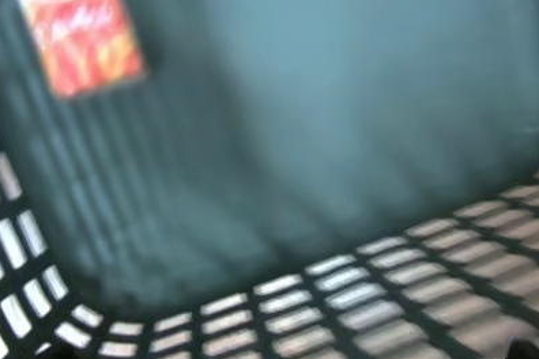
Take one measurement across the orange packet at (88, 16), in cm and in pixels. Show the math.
Physical span ≈ 5.1 cm
Edge pixels: (31, 36), (121, 5)
Apparent span = √((121 - 31)² + (36 - 5)²) = 95 px
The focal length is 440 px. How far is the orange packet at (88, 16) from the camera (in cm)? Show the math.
Depth = focal length · physical span / apparent span = 440 · 5.1 / 95 = 23.6 cm
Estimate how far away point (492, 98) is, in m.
0.312
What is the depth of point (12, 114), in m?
0.262
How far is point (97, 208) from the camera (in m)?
0.283
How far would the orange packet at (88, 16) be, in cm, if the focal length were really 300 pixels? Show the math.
Depth = focal length · physical span / apparent span = 300 · 5.1 / 95 = 16.1 cm
